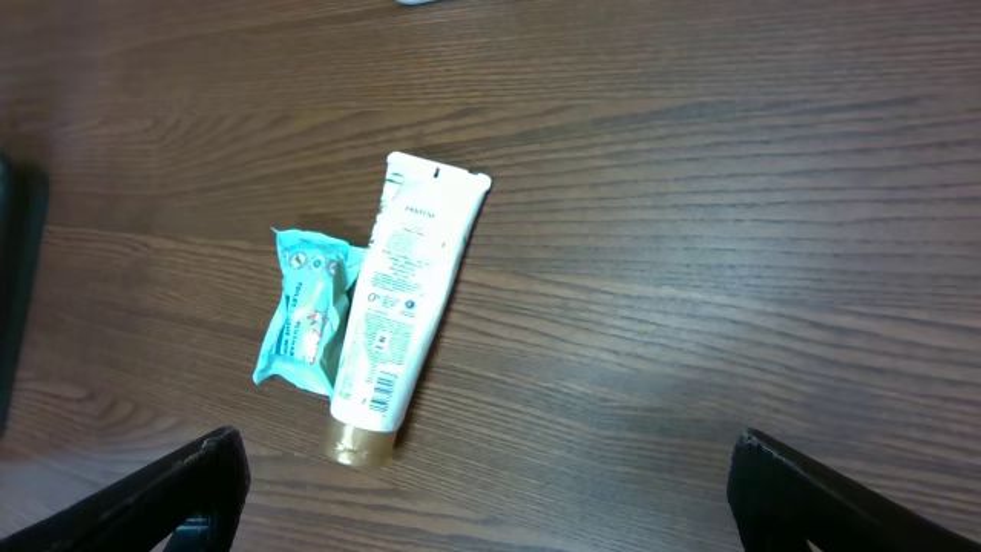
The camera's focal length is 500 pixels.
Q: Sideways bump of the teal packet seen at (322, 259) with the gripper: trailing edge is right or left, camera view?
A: right
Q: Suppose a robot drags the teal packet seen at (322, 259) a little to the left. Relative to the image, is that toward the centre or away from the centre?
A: away from the centre
